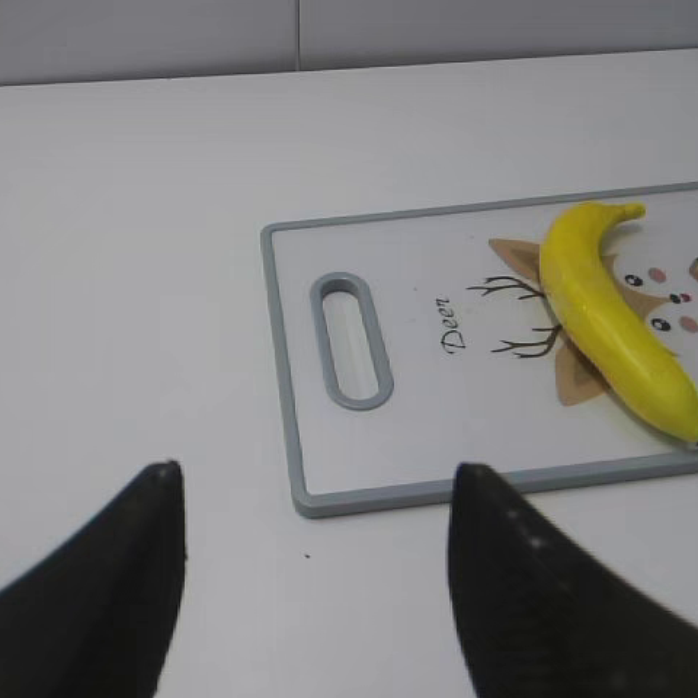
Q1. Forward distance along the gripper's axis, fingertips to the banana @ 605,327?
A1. approx. 28.1 centimeters

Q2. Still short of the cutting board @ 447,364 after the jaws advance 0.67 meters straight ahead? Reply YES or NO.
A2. NO

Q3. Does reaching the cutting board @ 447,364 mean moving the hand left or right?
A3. right

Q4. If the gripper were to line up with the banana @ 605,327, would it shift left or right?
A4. right

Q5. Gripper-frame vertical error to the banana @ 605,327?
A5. down: 7.1 centimeters

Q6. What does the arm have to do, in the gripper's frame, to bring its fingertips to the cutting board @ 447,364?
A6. right: 8.3 centimeters, down: 10.1 centimeters, forward: 29.9 centimeters

